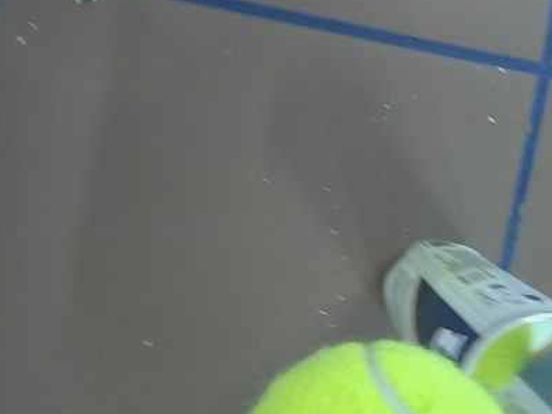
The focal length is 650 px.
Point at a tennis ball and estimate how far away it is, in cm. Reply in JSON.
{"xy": [378, 402], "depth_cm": 14.7}
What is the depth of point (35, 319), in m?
0.458
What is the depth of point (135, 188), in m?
0.464
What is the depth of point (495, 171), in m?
0.483
